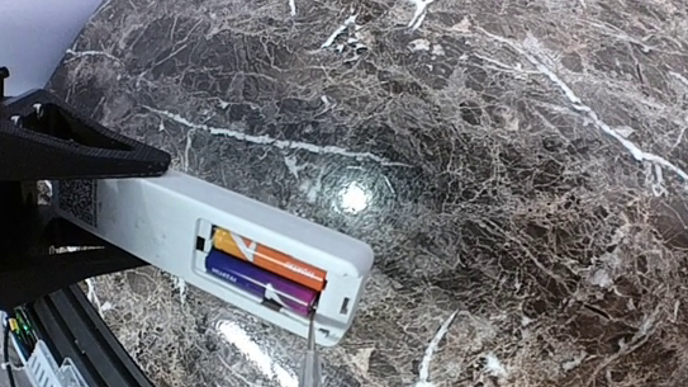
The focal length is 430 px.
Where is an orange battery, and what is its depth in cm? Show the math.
Pixel: (232, 244)
Endpoints: (214, 236), (323, 282)
Size in pixels = √((323 - 214)² + (282 - 236)²) = 118 px
True size ≈ 4.2 cm
Depth = focal length · true size / size in pixels = 430 · 4.2 / 118 = 15.3 cm
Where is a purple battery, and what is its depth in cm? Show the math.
Pixel: (248, 277)
Endpoints: (205, 260), (313, 305)
Size in pixels = √((313 - 205)² + (305 - 260)²) = 117 px
True size ≈ 4.3 cm
Depth = focal length · true size / size in pixels = 430 · 4.3 / 117 = 15.8 cm
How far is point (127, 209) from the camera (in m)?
0.162
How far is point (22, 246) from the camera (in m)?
0.161
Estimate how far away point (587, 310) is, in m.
0.209
